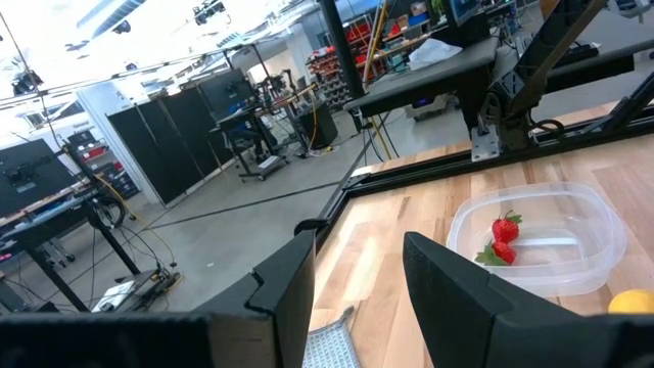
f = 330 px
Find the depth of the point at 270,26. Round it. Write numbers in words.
Five hundred ninety-four centimetres.
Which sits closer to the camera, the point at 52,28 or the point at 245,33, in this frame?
The point at 52,28.
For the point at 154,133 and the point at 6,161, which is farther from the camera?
The point at 154,133.
